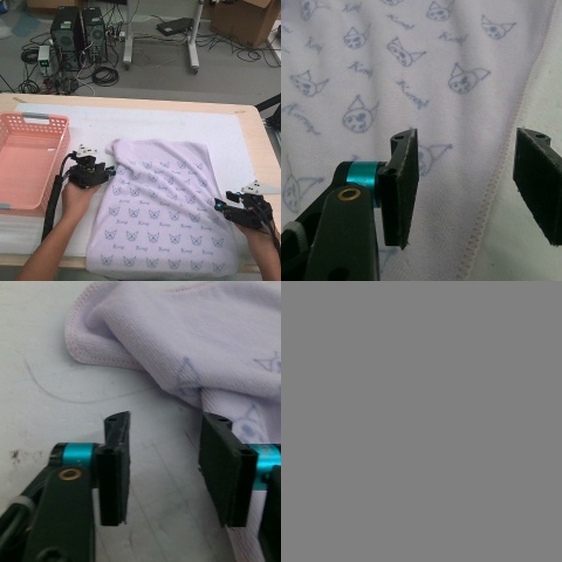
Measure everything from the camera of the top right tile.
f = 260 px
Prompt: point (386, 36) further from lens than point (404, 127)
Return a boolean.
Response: true

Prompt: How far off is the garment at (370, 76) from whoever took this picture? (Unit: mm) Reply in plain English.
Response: Around 181 millimetres.

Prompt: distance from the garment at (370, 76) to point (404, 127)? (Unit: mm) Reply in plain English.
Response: Best guess: 53 millimetres.

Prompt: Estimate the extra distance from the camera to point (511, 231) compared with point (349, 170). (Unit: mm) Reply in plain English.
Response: Around 30 millimetres deeper.

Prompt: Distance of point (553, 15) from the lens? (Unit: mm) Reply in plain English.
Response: Maybe 189 millimetres.

